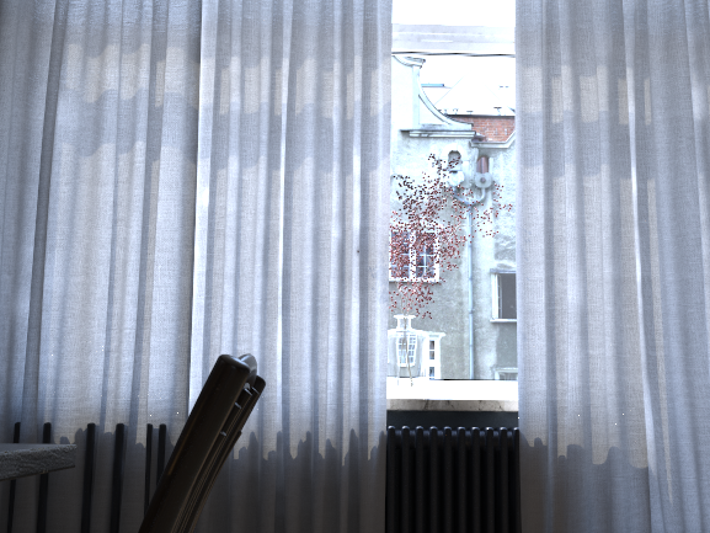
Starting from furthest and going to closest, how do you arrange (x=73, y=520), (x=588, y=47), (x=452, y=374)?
1. (x=452, y=374)
2. (x=588, y=47)
3. (x=73, y=520)

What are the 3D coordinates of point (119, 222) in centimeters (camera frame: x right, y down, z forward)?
(-78, -15, 363)

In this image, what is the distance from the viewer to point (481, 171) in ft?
13.4

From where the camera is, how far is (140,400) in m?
3.53

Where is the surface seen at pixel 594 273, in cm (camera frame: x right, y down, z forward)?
(80, 2, 362)

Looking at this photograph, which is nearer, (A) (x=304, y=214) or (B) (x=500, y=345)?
(A) (x=304, y=214)

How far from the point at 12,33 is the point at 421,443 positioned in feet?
6.44

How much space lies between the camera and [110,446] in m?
3.54

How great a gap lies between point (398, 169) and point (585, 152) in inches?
29.2

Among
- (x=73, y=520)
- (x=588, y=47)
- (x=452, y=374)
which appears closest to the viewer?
(x=73, y=520)

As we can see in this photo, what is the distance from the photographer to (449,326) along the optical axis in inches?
158

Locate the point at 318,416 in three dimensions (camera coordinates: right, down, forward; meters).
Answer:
(-0.12, 0.48, 3.52)

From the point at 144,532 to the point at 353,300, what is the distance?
277 cm

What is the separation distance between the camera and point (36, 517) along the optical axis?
3.52m

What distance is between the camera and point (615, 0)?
3.75 meters

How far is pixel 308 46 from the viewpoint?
374 centimetres

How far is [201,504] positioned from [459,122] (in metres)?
3.20

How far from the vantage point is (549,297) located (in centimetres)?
360

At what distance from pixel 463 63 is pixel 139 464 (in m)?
1.90

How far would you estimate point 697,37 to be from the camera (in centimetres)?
376

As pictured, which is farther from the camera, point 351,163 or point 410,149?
point 410,149

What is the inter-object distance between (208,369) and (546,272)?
1.15 metres

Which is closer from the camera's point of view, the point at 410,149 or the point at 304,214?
the point at 304,214
